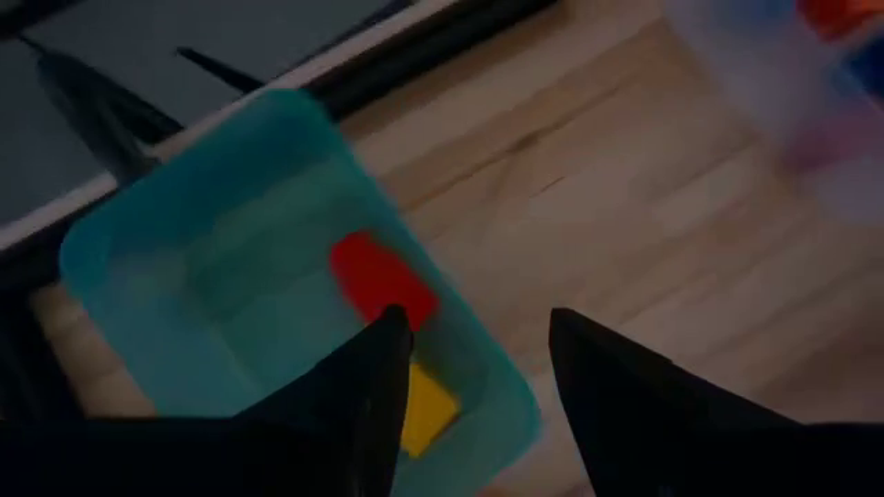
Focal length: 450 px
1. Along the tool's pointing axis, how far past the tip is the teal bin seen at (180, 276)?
12.8 centimetres
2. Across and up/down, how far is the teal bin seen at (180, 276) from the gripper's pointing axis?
15.6 centimetres to the left, then 4.1 centimetres down
